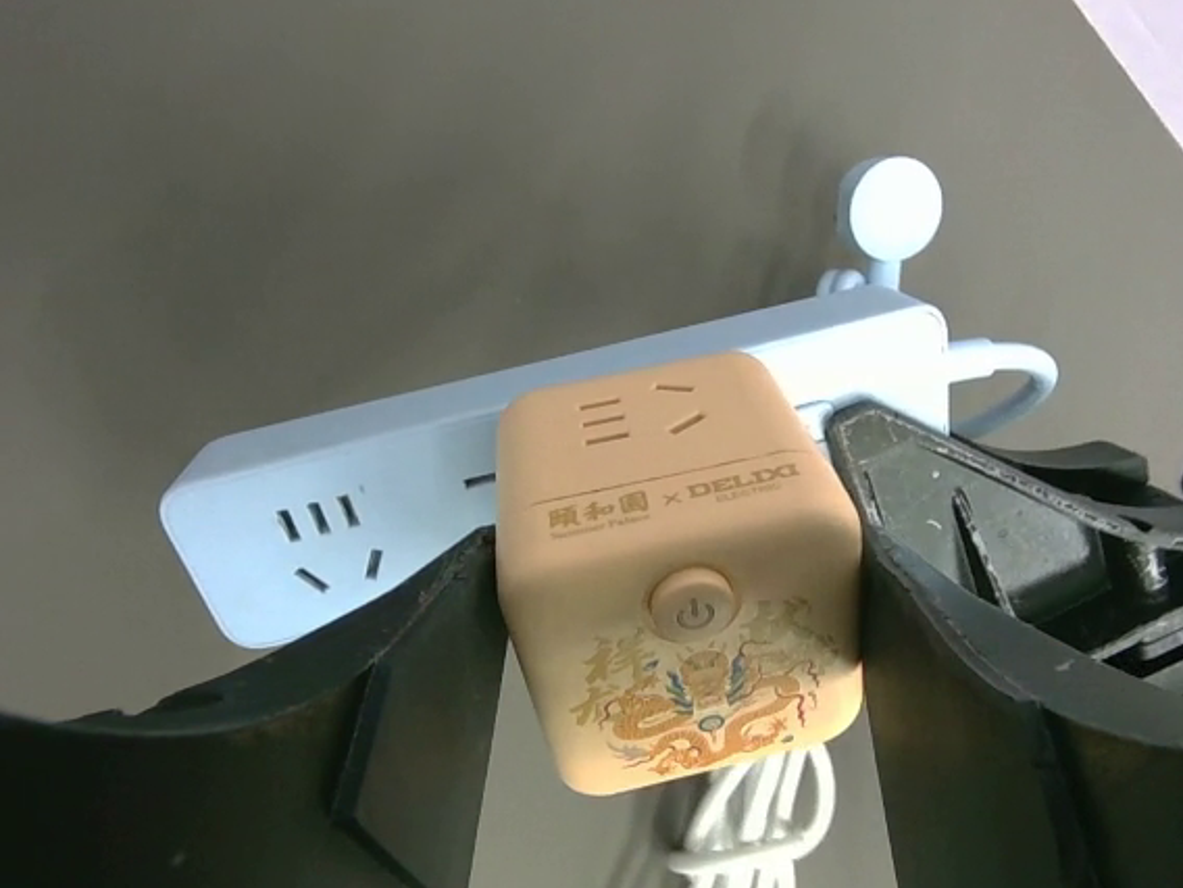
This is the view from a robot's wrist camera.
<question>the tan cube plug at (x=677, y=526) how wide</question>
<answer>0.055 metres</answer>
